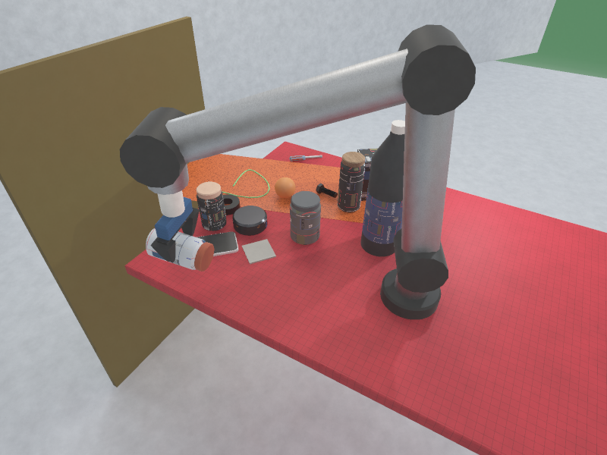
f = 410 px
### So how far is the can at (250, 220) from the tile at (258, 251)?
I get 3.4 inches.

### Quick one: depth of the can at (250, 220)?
I'd say 38.8 inches.

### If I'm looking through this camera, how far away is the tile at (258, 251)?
37.3 inches or so.

